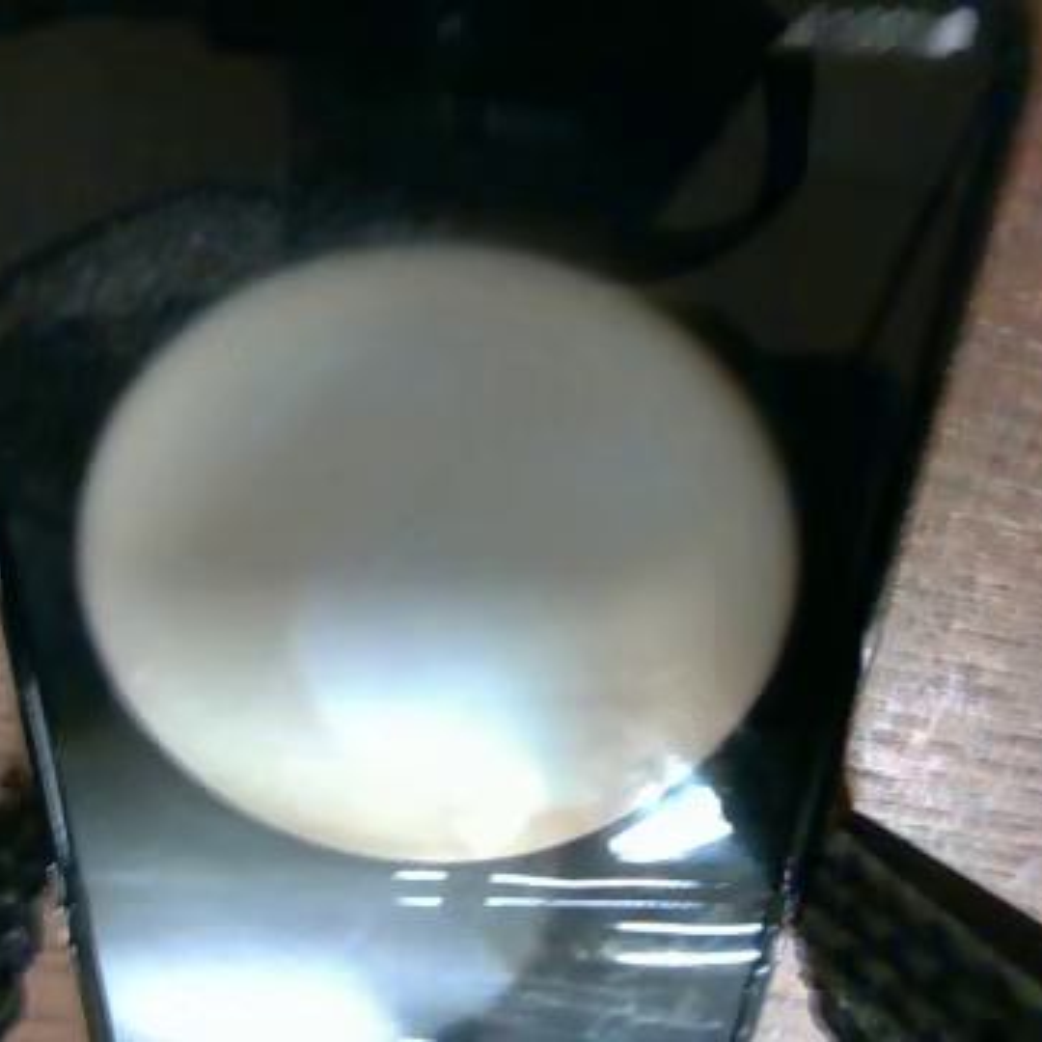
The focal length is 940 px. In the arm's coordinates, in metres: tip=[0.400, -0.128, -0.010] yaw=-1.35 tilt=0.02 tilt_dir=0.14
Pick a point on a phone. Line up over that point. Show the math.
Phone: pixel (742, 149)
Spot straight below the gripper: (430, 854)
Error right in the image ≈ 0.021 m
Error up in the image ≈ 0.067 m
Image right, in the arm's axes = (cos(yaw), sin(yaw)) = (cos(-1.35), sin(-1.35)) = (0.219, -0.976)
Image up, in the arm's axes = (-sin(yaw), cos(yaw)) = (0.976, 0.219)
Move = error right * image right + error up * image up = 0.021 * (0.219, -0.976) + 0.067 * (0.976, 0.219) = (0.070, -0.006) m
Goal = tip + move = (0.400, -0.128) + (0.070, -0.006) = (0.470, -0.134) m
Distance to move = sqrt(0.070^2 + (-0.006)^2) = 0.070 m
Lined up already (within 0.02 m)? 0.070 >= 0.02, so no
